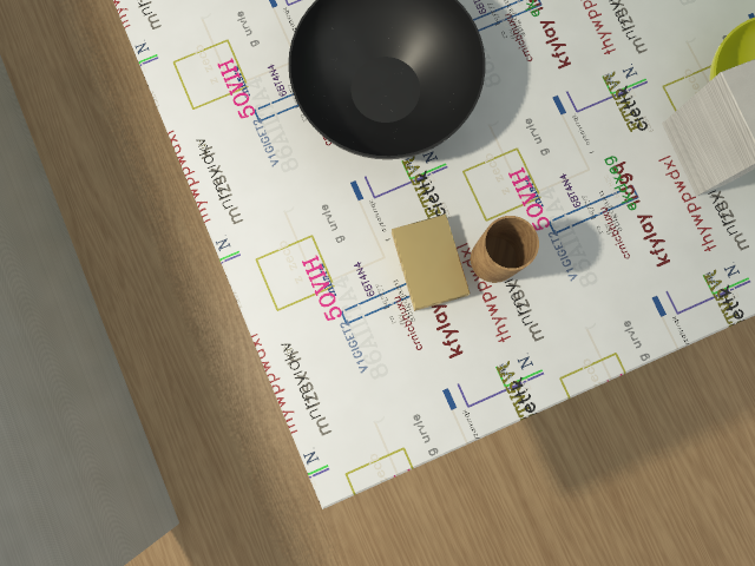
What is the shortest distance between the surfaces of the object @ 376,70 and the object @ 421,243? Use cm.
6.0

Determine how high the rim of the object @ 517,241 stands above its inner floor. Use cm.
7.7

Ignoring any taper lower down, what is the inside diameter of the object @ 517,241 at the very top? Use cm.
4.3

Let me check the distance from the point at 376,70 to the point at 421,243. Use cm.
18.1

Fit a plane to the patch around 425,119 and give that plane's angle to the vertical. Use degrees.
55

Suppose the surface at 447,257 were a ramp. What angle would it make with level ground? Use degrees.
0

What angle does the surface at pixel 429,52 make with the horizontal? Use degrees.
35

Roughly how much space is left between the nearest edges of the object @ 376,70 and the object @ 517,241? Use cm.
8.5

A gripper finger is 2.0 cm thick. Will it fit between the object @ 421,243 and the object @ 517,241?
no

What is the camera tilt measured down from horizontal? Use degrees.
82

